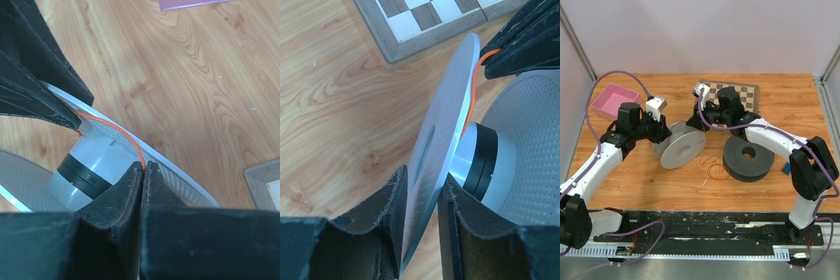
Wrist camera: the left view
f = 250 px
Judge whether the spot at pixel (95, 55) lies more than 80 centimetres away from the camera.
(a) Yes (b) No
b
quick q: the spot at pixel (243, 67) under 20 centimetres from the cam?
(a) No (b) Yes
a
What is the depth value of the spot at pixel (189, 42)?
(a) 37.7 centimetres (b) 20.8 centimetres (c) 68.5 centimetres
a
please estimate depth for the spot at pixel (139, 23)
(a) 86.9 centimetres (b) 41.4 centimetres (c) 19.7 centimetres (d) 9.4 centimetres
b
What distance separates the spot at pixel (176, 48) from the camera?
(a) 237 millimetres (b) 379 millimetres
b
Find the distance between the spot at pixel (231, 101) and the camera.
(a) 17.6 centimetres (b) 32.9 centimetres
b
